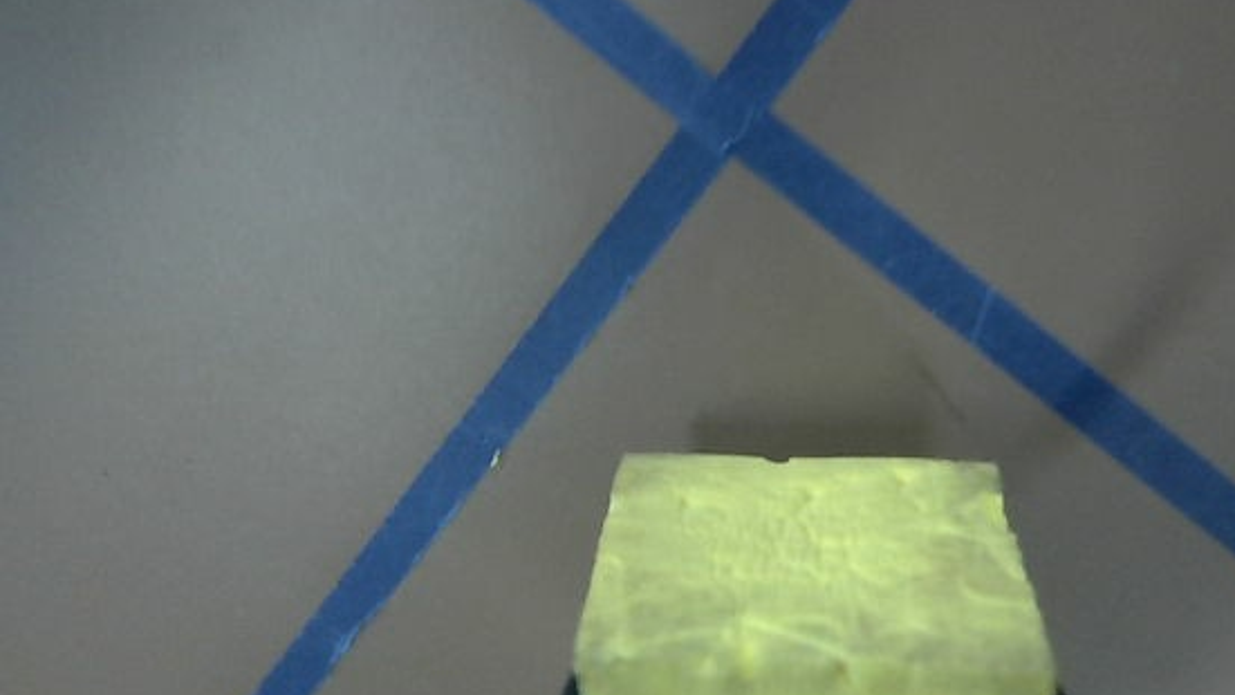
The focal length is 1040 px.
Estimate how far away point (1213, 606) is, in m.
0.188
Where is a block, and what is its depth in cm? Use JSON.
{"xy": [812, 635], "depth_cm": 12.6}
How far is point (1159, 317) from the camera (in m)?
0.175
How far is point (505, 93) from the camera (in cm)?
17.7
